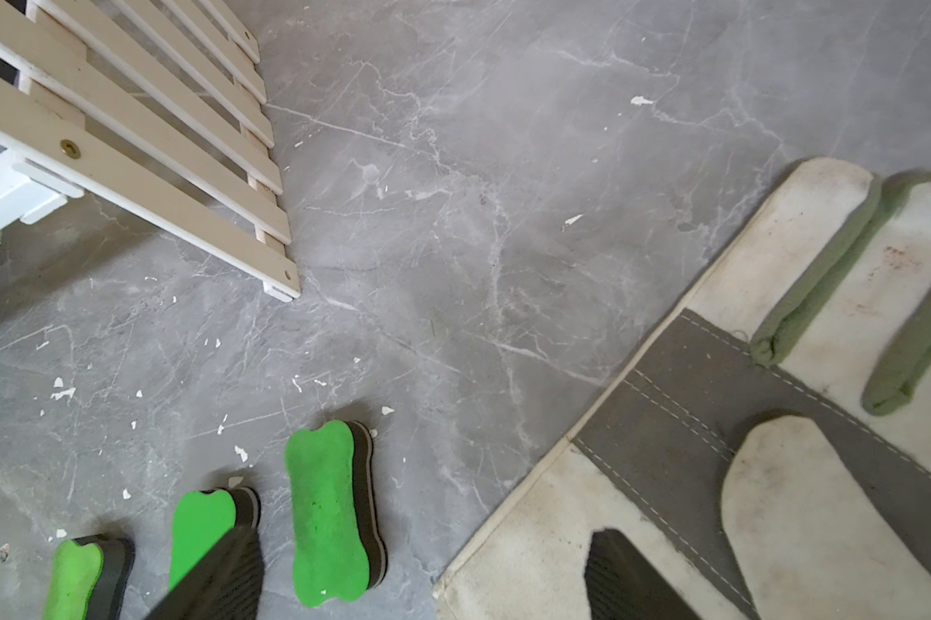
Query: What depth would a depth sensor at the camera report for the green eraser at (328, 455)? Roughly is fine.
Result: ~224 millimeters
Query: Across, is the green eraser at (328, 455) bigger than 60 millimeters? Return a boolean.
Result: false
